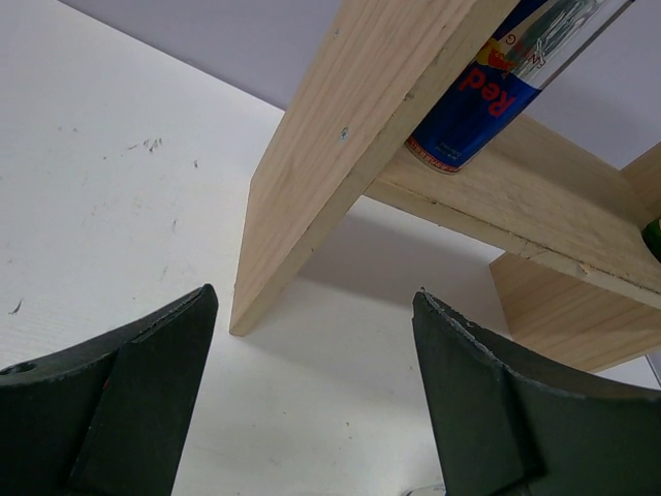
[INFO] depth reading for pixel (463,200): 9.7 inches
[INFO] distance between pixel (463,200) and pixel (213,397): 9.4 inches
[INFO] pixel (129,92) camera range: 18.0 inches
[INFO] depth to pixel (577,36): 7.5 inches
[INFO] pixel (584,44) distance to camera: 7.7 inches
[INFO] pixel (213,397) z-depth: 12.6 inches
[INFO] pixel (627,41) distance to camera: 19.2 inches
